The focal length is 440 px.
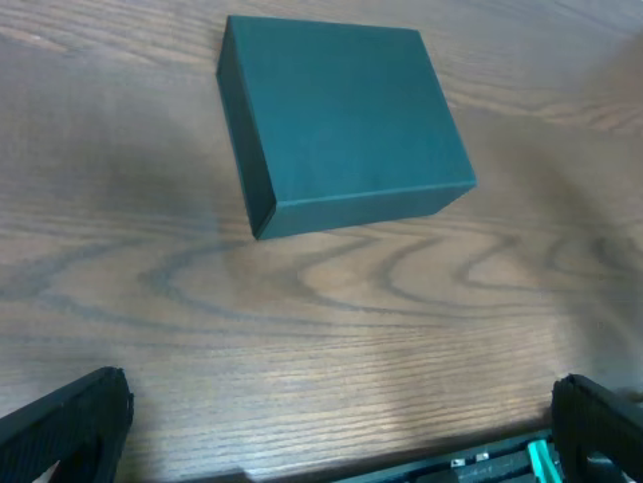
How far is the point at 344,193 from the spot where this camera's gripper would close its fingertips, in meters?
0.268

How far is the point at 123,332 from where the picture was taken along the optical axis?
0.341 metres

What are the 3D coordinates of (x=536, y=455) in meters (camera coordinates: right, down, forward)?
(0.205, 0.203, 0.400)

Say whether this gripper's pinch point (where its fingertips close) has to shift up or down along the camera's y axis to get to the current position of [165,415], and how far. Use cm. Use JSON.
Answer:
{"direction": "down", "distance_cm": 9.7}

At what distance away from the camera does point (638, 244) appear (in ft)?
1.939

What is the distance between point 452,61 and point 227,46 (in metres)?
0.335

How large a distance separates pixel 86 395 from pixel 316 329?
1.043ft

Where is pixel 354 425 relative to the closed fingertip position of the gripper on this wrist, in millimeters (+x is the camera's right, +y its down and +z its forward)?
(25, 126, 281)

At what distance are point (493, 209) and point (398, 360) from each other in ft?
0.754

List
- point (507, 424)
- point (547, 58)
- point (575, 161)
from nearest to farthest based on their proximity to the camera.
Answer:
point (507, 424) → point (575, 161) → point (547, 58)

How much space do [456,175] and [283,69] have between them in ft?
0.594

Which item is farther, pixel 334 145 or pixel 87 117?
pixel 87 117

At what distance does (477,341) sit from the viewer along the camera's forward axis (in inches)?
17.59

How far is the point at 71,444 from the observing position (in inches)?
3.09

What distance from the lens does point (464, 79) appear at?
0.579 metres

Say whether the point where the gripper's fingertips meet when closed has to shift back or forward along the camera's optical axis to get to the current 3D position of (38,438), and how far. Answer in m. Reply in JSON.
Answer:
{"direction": "back", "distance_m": 0.025}

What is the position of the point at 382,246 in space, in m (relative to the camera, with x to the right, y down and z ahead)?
(0.063, 0.005, 0.446)

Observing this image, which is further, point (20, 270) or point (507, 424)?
point (507, 424)

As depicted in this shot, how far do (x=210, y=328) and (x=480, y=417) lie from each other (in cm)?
27.3

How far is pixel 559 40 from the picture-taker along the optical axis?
696 mm

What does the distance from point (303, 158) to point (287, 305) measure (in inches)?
5.14

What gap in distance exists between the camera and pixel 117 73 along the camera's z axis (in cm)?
41.0

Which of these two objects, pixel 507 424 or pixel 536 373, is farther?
pixel 536 373

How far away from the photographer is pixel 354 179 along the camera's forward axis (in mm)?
360

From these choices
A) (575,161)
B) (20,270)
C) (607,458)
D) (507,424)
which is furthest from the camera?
(575,161)

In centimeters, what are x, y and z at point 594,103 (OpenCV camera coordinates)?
(43.7, -22.0, 67.0)

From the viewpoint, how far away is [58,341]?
325 millimetres
